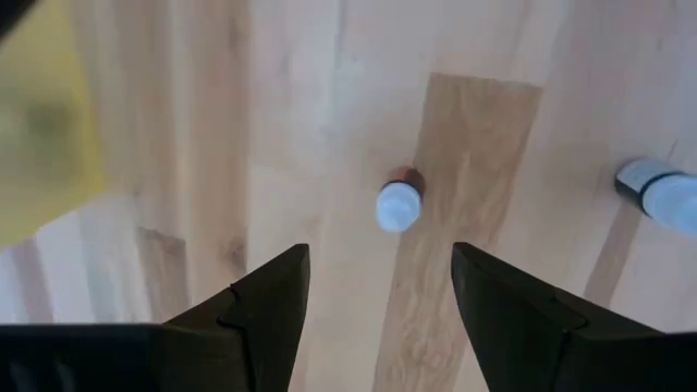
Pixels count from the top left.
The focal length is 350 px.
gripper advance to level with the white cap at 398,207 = 0.03 m.
